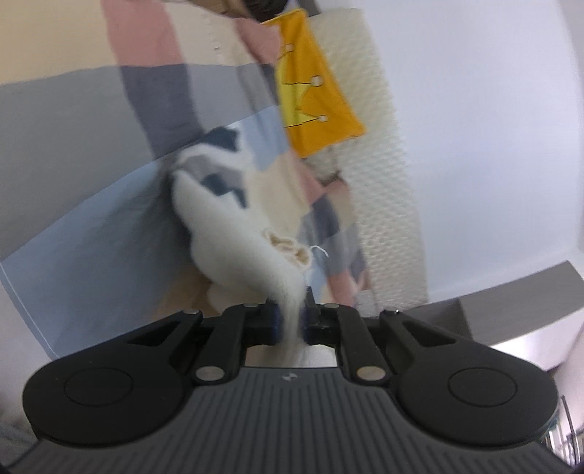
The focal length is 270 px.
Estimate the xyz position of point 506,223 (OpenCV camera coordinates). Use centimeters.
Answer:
(139.6, -4.2, 136.8)

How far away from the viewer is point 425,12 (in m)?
0.944

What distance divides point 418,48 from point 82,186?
1.475 metres

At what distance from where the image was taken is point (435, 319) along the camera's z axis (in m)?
1.687

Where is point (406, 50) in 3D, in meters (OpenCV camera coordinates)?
(0.580, -0.897, 1.071)

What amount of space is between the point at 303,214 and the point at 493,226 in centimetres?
129.5

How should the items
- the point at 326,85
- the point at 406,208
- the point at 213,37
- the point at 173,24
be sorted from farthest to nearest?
the point at 406,208
the point at 326,85
the point at 213,37
the point at 173,24

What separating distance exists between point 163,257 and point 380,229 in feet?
4.136

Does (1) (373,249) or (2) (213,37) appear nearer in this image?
(2) (213,37)

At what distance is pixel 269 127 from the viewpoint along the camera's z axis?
0.856 meters

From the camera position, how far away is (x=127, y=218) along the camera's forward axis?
31.2 cm

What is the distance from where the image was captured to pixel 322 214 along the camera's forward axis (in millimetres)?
1108

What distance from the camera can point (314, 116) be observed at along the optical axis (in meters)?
1.078

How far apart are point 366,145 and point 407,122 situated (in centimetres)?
27.1

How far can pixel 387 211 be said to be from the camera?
1386 mm

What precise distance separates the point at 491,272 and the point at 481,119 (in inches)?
41.07

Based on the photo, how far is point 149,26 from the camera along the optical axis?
366 millimetres

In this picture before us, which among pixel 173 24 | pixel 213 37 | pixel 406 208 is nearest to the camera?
pixel 173 24

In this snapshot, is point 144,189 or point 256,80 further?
point 256,80

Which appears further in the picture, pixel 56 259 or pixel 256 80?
pixel 256 80

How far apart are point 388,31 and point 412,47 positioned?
142 mm

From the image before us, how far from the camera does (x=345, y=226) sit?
52.07 inches

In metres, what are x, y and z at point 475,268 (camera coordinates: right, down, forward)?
(1.250, 0.262, 1.541)
